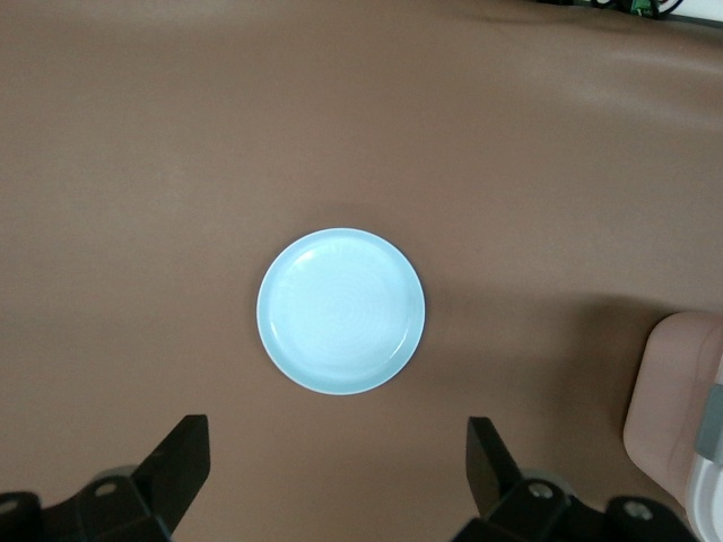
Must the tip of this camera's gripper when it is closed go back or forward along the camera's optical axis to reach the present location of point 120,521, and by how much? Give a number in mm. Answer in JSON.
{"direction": "back", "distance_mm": 74}

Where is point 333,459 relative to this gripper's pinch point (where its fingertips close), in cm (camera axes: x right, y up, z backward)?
(-2.6, -15.3, -34.8)

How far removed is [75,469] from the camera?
1.625 feet

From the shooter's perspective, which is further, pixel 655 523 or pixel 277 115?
pixel 277 115

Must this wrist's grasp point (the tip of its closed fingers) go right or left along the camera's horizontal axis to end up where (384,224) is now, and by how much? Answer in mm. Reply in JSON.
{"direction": "right", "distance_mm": 33}

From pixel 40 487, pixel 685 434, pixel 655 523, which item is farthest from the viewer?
pixel 40 487

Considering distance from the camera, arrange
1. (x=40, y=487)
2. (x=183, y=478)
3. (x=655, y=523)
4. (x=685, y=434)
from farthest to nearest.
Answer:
1. (x=40, y=487)
2. (x=685, y=434)
3. (x=183, y=478)
4. (x=655, y=523)

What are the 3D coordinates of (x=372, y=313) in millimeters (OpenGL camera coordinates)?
(8, -43, -502)

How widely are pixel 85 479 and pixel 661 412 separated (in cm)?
64.1

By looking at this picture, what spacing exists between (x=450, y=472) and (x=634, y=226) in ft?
1.21

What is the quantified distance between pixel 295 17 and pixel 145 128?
0.21 metres

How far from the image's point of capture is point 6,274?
482mm

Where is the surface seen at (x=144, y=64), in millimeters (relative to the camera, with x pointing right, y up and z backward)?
(-245, 234, -481)

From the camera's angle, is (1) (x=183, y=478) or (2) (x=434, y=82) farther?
(2) (x=434, y=82)

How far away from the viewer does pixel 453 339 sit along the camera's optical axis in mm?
514

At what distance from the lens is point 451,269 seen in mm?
511

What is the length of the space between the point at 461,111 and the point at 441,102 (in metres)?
0.03

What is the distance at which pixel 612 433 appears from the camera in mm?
530

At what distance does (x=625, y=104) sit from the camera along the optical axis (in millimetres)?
514

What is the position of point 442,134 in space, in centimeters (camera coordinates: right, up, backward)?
(8.9, 16.2, -50.3)

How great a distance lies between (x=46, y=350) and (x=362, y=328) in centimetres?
35.5

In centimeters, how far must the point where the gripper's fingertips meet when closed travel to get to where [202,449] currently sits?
4.8

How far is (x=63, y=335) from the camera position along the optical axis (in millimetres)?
488

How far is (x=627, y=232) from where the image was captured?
520 millimetres

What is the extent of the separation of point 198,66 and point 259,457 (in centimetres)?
45.1

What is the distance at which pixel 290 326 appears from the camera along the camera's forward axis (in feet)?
1.63
